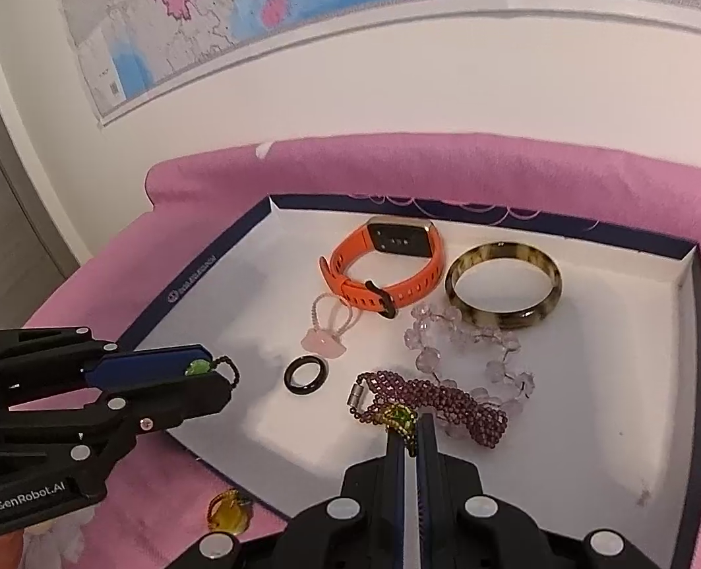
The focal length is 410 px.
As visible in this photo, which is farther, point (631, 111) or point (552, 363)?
point (631, 111)

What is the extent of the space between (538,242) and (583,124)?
0.339ft

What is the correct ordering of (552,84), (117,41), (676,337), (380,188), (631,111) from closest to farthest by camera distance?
(676,337) → (631,111) → (552,84) → (380,188) → (117,41)

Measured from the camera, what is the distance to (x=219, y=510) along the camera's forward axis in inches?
5.81

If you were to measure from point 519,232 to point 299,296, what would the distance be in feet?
0.44

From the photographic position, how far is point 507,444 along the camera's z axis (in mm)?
141

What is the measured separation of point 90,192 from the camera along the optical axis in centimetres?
86.6

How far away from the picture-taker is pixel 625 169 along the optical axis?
209 millimetres

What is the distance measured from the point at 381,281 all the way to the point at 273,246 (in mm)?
107

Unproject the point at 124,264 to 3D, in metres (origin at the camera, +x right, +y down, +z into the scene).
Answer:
(-0.254, -0.029, 0.404)

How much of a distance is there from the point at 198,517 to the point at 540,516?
0.484 ft

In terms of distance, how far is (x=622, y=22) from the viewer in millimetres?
166

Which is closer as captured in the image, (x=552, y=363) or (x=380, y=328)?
(x=552, y=363)

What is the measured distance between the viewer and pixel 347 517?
72mm

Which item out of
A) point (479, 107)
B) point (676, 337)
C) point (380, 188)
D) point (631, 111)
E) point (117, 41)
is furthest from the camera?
point (117, 41)

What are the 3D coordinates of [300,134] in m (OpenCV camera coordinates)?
(-0.052, -0.149, 0.381)

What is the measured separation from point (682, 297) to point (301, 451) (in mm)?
204

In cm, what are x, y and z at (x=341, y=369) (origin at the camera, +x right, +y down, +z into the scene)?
(-0.5, 4.2, 19.7)

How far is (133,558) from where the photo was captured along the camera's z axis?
144mm

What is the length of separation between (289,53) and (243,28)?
6.2 cm

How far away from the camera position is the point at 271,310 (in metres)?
0.25

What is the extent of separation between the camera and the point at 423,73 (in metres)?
0.27

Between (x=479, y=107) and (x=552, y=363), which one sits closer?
(x=552, y=363)
